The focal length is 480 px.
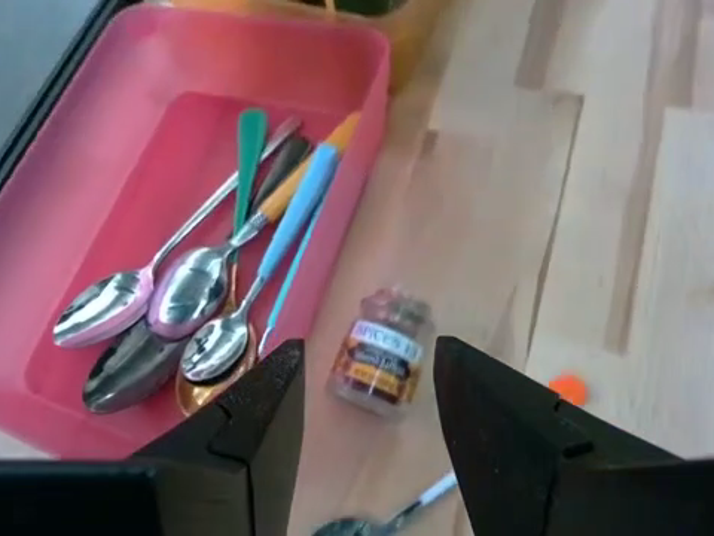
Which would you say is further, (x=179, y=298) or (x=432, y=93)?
(x=432, y=93)

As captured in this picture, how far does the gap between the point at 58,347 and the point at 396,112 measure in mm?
262

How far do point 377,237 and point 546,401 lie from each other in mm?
216

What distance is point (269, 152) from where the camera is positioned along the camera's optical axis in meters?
0.316

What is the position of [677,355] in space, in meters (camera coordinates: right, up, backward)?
(0.154, -0.042, -0.240)

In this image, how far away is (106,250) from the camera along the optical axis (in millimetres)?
310

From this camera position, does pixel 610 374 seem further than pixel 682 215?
No

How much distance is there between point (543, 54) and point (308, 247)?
214mm

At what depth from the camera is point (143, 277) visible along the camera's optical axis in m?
0.283

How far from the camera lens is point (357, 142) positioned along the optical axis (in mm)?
247

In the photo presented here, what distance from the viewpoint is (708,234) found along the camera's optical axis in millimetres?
261

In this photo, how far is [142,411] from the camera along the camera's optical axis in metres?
0.262

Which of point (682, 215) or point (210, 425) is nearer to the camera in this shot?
point (210, 425)

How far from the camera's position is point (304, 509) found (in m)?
0.235

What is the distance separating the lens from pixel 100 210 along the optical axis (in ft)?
1.060

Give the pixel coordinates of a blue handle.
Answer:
(299, 224)

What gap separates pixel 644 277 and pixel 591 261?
26 millimetres

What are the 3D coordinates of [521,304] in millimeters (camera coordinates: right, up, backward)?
(86, -19, -260)
